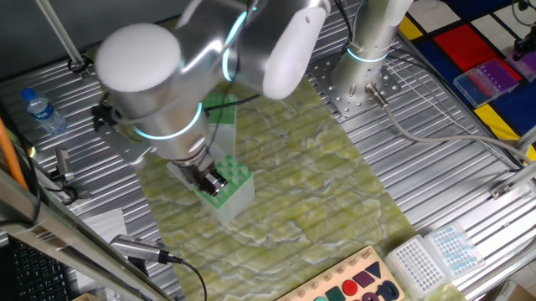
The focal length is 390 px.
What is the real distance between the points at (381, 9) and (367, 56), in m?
0.162
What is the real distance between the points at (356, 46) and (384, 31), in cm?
9.3
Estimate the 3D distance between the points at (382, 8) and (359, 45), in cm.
14.0
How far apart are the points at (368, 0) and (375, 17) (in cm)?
4.6
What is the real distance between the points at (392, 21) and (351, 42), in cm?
13.8
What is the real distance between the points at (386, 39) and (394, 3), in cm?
13.9
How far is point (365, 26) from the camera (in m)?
0.988
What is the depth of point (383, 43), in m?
1.019
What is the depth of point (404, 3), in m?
0.896
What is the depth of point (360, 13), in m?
0.997
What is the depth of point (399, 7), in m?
0.897
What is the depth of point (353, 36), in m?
1.039
